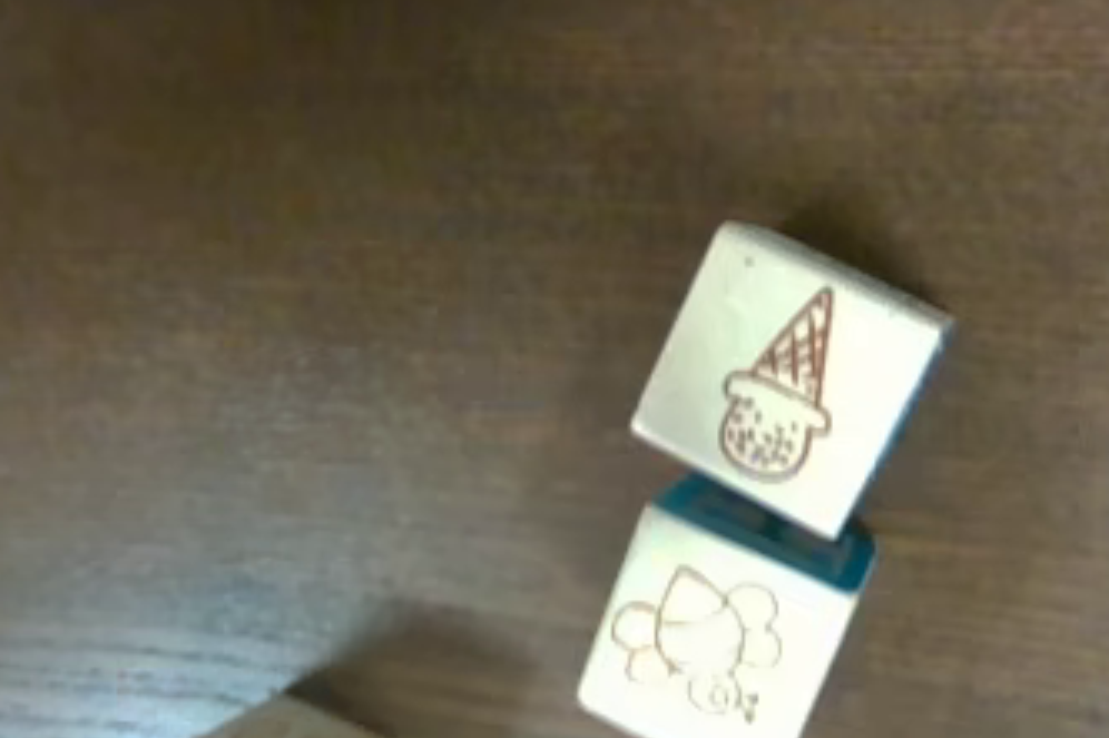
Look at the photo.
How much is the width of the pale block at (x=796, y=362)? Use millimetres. Somewhere near 31 mm.
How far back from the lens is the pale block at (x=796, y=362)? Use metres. The camera is 0.134 m from the pale block at (x=796, y=362).
